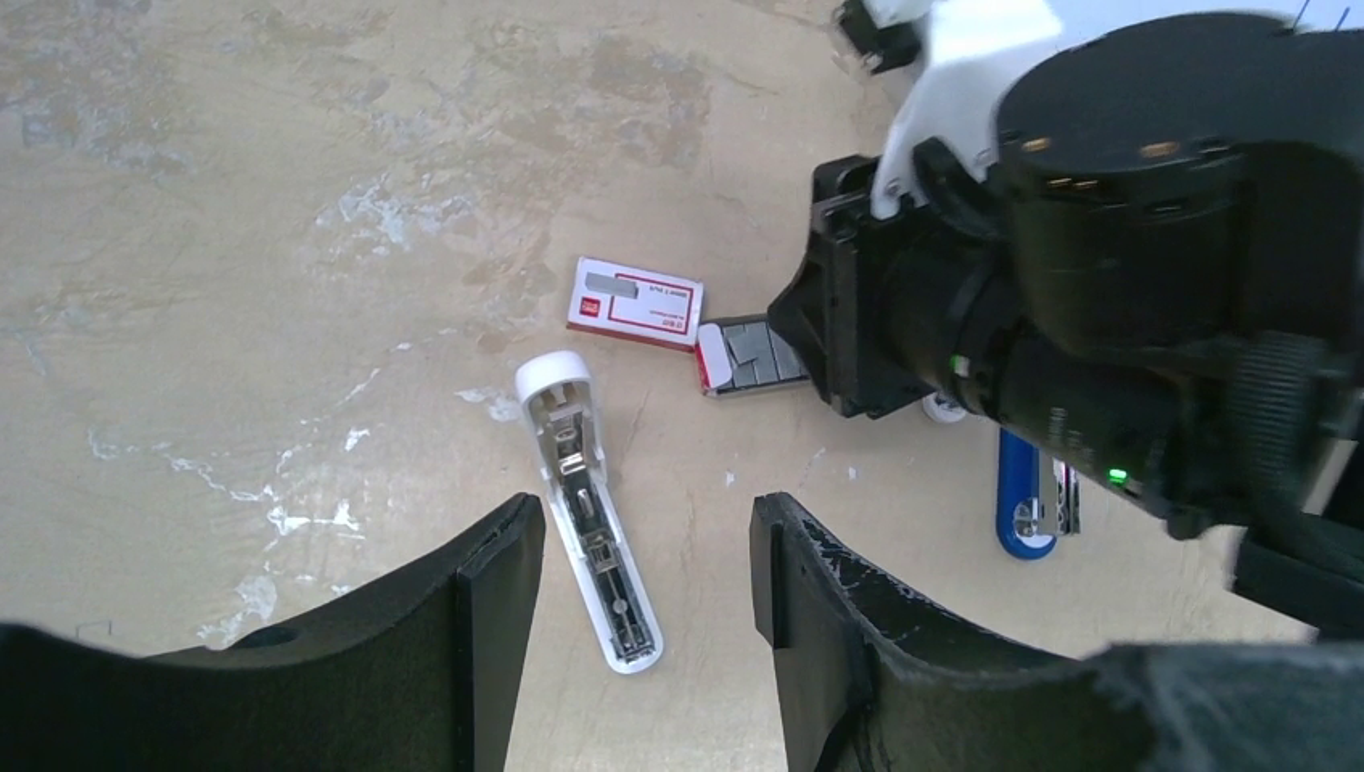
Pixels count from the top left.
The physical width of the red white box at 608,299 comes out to 3.8 centimeters.
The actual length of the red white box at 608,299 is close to 6.7 centimeters.
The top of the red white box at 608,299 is 1.6 centimeters above the tabletop.
